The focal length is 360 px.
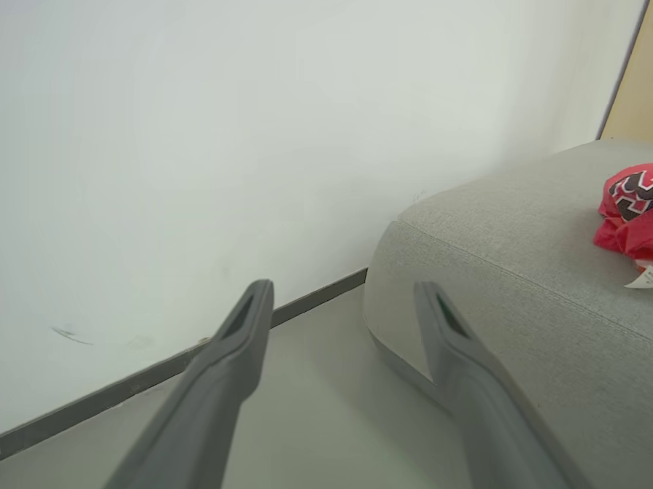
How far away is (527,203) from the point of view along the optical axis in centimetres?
54.0

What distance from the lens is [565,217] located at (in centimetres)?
49.2

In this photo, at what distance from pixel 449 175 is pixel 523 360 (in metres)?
0.728

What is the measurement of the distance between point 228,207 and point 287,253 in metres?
0.180

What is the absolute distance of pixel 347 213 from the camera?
856 mm

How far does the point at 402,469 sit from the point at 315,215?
0.524 m

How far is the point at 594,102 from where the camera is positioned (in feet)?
4.844

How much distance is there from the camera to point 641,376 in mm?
324

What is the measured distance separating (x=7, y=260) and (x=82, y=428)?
32.8cm

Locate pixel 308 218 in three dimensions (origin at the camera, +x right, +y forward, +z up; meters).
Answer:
(-0.039, 0.791, 0.056)

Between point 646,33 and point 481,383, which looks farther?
point 646,33

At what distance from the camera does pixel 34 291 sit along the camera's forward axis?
533mm

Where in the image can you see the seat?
[578, 330]

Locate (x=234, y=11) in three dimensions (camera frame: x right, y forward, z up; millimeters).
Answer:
(-137, 553, 351)

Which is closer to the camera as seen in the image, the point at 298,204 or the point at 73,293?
the point at 73,293

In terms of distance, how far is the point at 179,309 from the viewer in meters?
0.687

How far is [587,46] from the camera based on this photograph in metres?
1.246

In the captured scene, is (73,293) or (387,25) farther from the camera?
(387,25)
